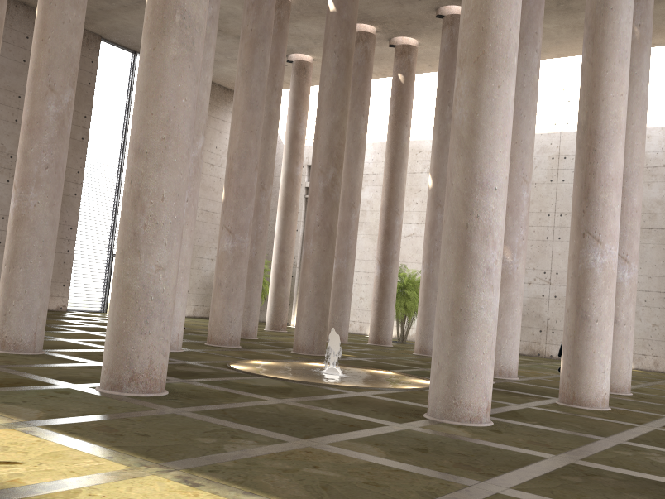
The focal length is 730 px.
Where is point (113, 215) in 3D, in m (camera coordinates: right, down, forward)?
(-8.63, -1.34, 28.99)

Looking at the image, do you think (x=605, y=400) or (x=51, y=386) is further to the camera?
(x=605, y=400)

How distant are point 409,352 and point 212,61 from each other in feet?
35.0

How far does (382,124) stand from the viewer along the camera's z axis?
31.4 m

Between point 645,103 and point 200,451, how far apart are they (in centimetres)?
1306

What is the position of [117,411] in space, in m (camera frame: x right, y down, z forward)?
(-2.26, 1.70, 7.74)

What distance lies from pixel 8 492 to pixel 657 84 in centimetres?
2528

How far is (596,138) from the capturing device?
12303 mm

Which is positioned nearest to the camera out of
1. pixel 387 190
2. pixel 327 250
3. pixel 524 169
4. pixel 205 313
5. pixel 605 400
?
pixel 605 400

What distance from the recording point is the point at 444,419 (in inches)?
360

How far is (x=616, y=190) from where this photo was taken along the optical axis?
40.2 ft

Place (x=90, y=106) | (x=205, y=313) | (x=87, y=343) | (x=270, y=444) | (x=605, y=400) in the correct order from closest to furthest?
(x=270, y=444) < (x=605, y=400) < (x=87, y=343) < (x=90, y=106) < (x=205, y=313)

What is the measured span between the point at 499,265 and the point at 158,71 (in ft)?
16.3

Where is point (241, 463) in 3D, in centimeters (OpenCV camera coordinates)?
(-73, 172, 595)

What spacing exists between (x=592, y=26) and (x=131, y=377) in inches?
375

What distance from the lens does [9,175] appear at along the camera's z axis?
25.2 meters

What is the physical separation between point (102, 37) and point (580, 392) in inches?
910

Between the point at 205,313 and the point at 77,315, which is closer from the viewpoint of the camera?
the point at 77,315

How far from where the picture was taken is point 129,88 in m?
29.3

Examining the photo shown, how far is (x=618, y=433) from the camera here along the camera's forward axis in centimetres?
959

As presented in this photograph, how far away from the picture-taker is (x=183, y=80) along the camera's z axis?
9.25 m

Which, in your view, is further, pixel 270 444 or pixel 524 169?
pixel 524 169

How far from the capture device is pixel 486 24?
942cm
